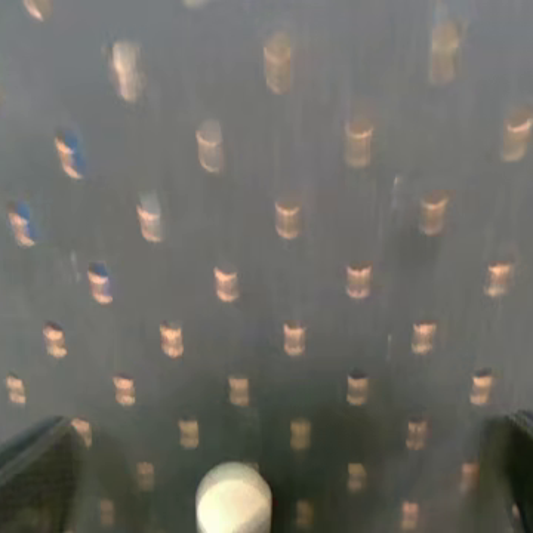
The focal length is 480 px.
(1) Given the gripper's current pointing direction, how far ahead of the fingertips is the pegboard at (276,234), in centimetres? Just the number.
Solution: 1.5
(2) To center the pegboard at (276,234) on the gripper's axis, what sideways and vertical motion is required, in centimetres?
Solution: left 0.2 / up 3.9
